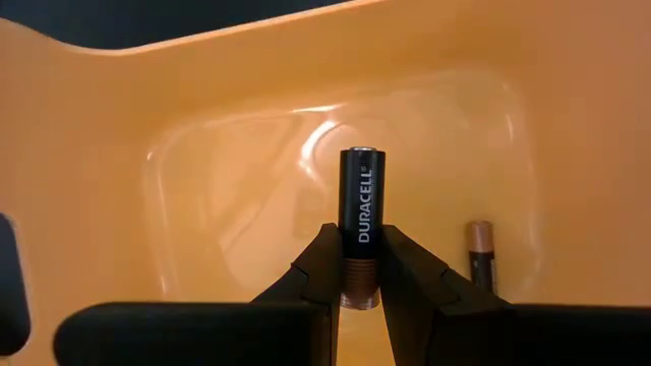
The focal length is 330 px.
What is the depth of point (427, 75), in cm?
20.8
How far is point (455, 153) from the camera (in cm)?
21.0
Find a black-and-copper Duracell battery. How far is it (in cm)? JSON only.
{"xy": [362, 159], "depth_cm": 10.1}
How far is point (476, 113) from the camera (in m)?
0.208
